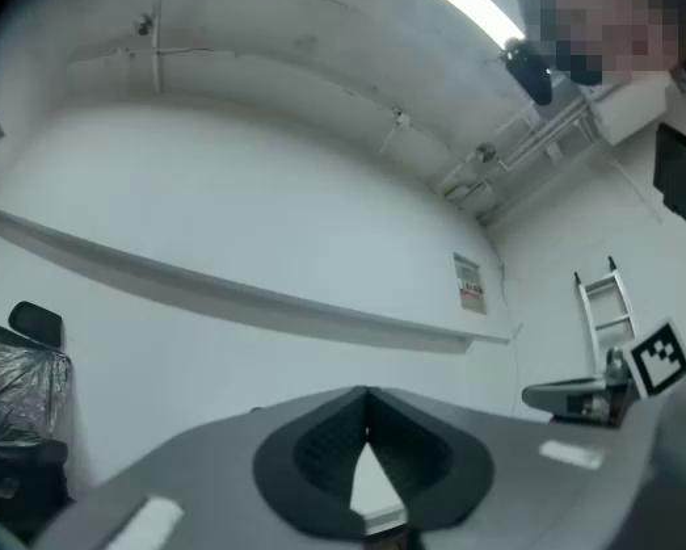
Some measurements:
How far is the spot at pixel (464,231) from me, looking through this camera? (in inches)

59 in

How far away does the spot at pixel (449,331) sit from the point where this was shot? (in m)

1.01 m

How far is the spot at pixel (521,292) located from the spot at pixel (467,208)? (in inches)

37 in

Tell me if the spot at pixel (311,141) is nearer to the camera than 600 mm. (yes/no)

no

